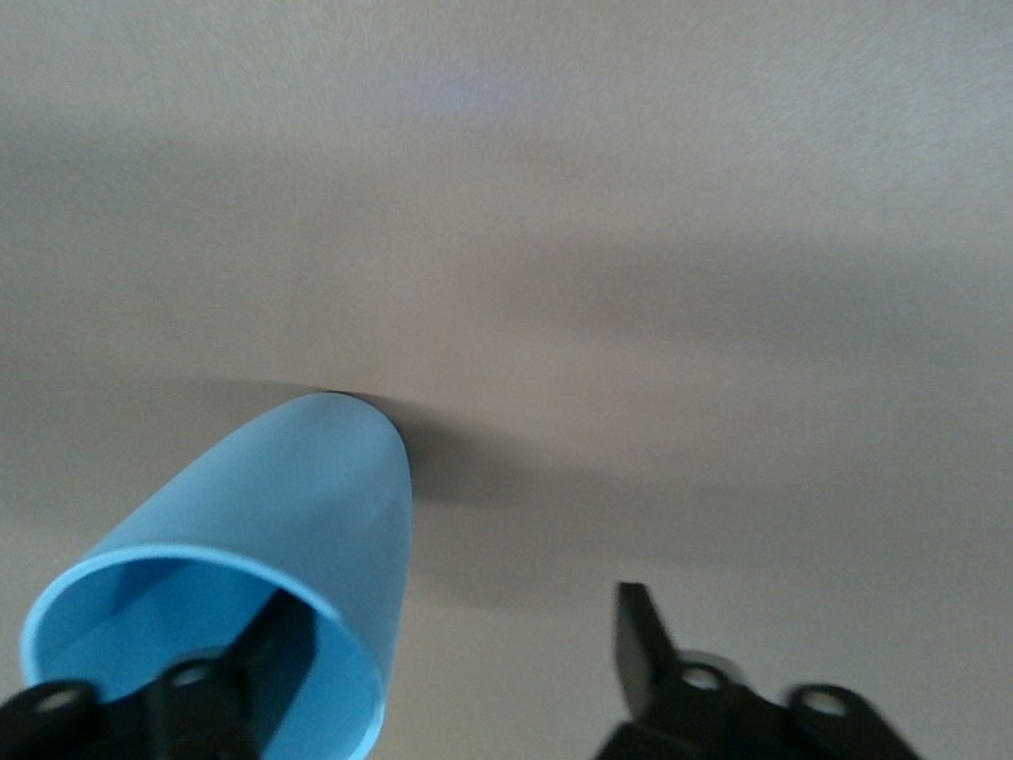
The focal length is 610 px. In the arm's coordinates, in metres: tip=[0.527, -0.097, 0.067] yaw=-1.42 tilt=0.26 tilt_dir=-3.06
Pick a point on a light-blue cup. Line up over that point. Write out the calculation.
Light-blue cup: pixel (296, 505)
Where the gripper would land: (482, 476)
Offset right in the picture ≈ -0.038 m
Offset up in the picture ≈ 0.037 m (measured parallel to the ground, though from here the point appears below the landing spot)
Picture right, in the arm's axes = (cos(yaw), sin(yaw)) = (cos(-1.42), sin(-1.42)) = (0.150, -0.989)
Picture up, in the arm's axes = (-sin(yaw), cos(yaw)) = (0.989, 0.150)
Move = offset right × picture right + offset up × picture up = -0.038 × (0.150, -0.989) + 0.037 × (0.989, 0.150) = (0.031, 0.043) m
Target = tip + move = (0.527, -0.097) + (0.031, 0.043) = (0.558, -0.054) m
Length of the move = √(0.031² + 0.043²) = 0.053 m
Lined up before the move (within 0.02 m)? 0.053 ≥ 0.02, so no
